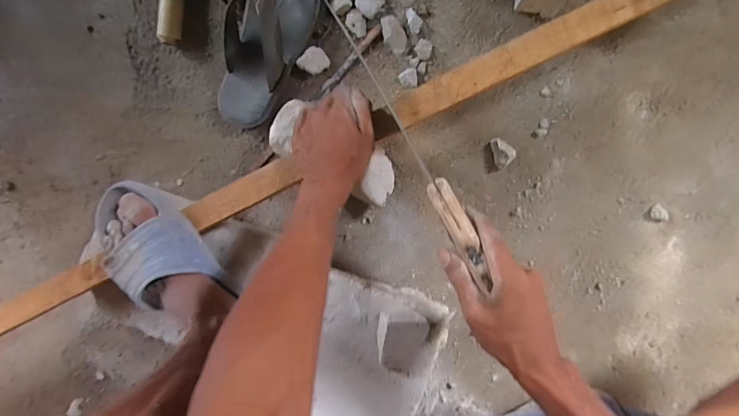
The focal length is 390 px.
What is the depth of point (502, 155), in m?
0.56
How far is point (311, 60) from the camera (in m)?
0.58
